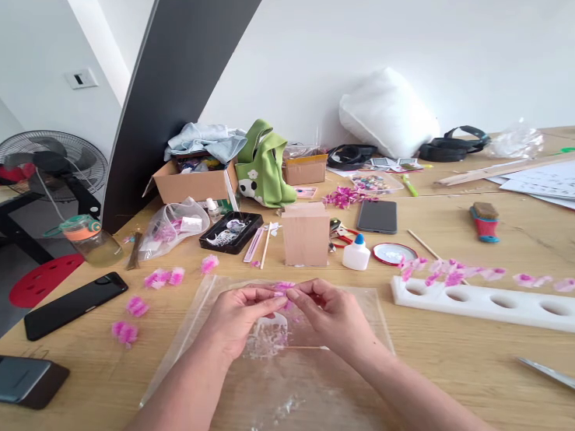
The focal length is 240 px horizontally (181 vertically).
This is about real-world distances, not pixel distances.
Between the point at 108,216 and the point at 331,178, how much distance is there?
709 mm

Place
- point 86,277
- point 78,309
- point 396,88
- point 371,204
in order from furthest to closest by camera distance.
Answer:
point 396,88, point 371,204, point 86,277, point 78,309

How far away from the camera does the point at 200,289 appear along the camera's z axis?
1.415 ft

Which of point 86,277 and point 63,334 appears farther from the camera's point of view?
point 86,277

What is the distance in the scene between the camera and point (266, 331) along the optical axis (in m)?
0.362

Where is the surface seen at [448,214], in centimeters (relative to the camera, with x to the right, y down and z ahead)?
(36.5, -0.5, 66.1)

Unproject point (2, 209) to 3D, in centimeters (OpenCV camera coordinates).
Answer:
(-123.5, -3.3, 83.6)

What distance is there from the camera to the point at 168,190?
1.921 feet

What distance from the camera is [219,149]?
637 millimetres

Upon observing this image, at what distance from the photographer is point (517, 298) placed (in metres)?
0.406

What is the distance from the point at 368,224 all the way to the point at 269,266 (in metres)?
0.270

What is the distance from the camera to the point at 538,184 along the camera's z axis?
30.95 inches

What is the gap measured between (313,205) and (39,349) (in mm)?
658

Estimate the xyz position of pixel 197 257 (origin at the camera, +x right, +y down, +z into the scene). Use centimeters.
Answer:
(-20.1, 12.5, 51.7)

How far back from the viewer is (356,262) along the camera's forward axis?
465 mm

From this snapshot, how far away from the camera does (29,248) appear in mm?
1029

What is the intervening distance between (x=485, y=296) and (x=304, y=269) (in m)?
0.255

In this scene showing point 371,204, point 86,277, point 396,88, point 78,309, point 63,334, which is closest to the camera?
point 63,334

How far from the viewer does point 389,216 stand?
64.1cm

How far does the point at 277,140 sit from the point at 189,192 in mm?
299

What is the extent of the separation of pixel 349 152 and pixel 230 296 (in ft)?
3.111

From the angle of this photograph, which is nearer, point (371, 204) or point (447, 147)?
point (371, 204)
